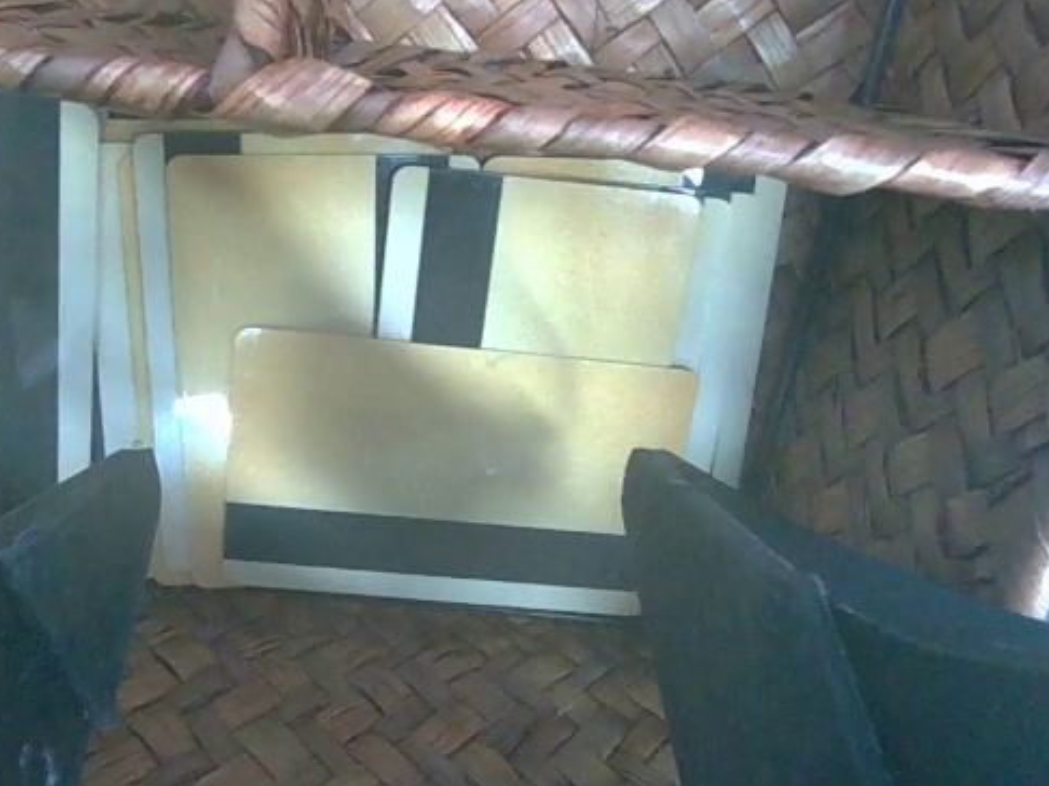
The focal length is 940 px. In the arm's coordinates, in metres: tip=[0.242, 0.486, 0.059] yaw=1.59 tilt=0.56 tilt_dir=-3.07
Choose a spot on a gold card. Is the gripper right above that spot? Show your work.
Gold card: pixel (428, 458)
Spot straight below the gripper: (361, 399)
Error right in the picture ≈ 0.013 m
Error up in the picture ≈ -0.013 m
Picture right, in the arm's axes = (cos(yaw), sin(yaw)) = (cos(1.59), sin(1.59)) = (-0.019, 1.000)
Picture up, in the arm's axes = (-sin(yaw), cos(yaw)) = (-1.000, -0.019)
Move = error right · picture right + error up · picture up = 0.013 · (-0.019, 1.000) + (-0.013) · (-1.000, -0.019) = (0.013, 0.013) m
Target = tip + move = (0.242, 0.486) + (0.013, 0.013) = (0.255, 0.499) m
Distance to move = √(0.013² + 0.013²) = 0.018 m
Lined up (within 0.02 m)? 0.018 < 0.02, so yes
